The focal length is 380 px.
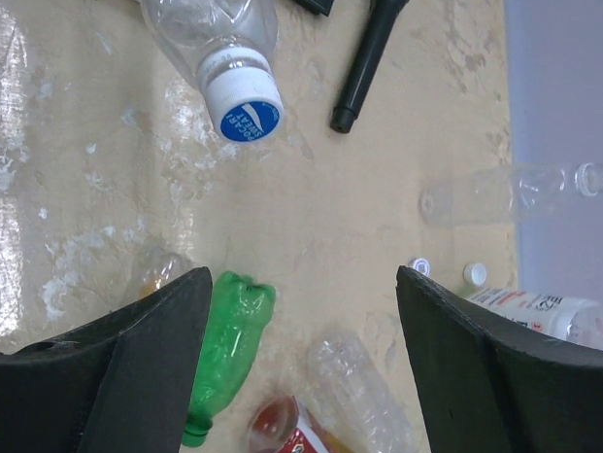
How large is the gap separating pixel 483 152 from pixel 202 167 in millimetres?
425

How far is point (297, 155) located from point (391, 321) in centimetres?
23.9

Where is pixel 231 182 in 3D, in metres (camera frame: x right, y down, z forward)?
(-0.074, -0.046, 0.404)

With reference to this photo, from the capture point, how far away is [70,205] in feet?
1.113

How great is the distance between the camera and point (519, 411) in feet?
0.208

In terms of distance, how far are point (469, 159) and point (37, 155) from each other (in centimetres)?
53.4

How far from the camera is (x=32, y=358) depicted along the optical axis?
6.3 cm

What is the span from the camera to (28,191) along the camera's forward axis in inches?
12.85

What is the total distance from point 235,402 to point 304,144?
29.1 cm

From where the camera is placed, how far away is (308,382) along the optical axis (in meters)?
0.430

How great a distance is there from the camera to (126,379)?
0.081 metres

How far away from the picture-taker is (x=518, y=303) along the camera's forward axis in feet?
1.392

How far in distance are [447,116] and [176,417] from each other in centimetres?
54.7

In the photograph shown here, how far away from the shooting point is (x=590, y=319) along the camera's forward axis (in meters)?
0.374

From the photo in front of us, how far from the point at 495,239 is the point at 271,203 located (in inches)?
14.56

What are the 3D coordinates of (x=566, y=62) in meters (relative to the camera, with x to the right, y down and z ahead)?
(0.397, -0.245, 0.562)

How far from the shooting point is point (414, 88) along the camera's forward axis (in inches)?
20.60

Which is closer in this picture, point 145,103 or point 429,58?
point 145,103

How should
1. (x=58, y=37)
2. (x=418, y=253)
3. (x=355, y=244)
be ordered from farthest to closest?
(x=418, y=253), (x=355, y=244), (x=58, y=37)

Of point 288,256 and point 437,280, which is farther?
point 437,280

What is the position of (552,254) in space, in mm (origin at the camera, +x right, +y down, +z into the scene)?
(390, 43, 582)

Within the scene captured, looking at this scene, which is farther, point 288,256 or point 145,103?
point 288,256

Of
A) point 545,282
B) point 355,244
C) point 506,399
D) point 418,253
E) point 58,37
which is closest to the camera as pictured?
point 506,399
